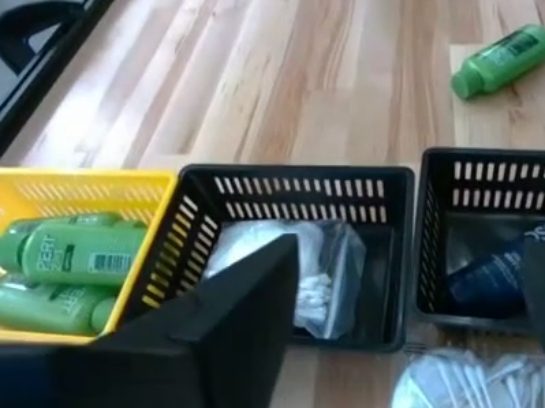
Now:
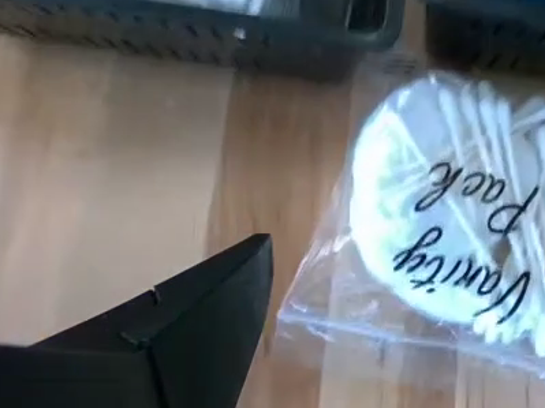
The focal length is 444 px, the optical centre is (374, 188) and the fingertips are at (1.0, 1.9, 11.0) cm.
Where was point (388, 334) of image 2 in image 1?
out of view
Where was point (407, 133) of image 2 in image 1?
[421, 392]
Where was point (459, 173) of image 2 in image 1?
out of view
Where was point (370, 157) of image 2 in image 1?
out of view
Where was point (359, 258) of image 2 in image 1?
out of view
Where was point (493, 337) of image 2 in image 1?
out of view
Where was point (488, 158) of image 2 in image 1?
[474, 404]
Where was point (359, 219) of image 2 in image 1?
out of view
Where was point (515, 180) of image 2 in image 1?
out of view
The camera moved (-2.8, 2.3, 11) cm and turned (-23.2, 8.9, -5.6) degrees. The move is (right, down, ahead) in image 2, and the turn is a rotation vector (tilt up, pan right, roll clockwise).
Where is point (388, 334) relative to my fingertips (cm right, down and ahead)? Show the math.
Match in image 1: out of view, so can't triangulate
Depth by eye ≈ 14.0 cm
Right of the camera = (x - centre x) · depth / focal length = (388 - 374) · 14.0 / 444 = 0.4 cm
Down from the camera = (y - centre y) · depth / focal length = (334 - 188) · 14.0 / 444 = 4.6 cm
From the fingertips = (right, down, depth) - fingertips = (0.4, 4.6, 14.0) - (1.0, 1.9, 11.0) = (-0.6, 2.7, 3.0) cm
Would the fingertips close on that exact spot? no
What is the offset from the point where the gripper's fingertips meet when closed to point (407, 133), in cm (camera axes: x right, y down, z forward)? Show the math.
Match in image 1: (421, 392)
Lens distortion: small
Without the rotation = (421, 392) rotated by (23.2, -8.9, 5.6) degrees = (340, 199)
Disparity in x = 340 - 407 = -67 px
Pixels from centre = 340 - 374 = -34 px
Depth = (focal length · move right - pixels from centre · move ahead) / disparity = (444 · (-2.8) - (-34) · 11) / (-67) = (-1243.2 - (-374)) / (-67) = -869.2 / (-67) = 13.0 cm
Right of the camera = (x - centre x) · depth / focal length = (407 - 374) · 13.0 / 444 = 1.0 cm
Down from the camera = (y - centre y) · depth / focal length = (133 - 188) · 13.0 / 444 = -1.6 cm
From the fingertips = (right, down, depth) - fingertips = (1.0, -1.6, 13.0) - (1.0, 1.9, 11.0) = (0.0, -3.5, 2.0) cm
Would the fingertips close on that exact spot? no
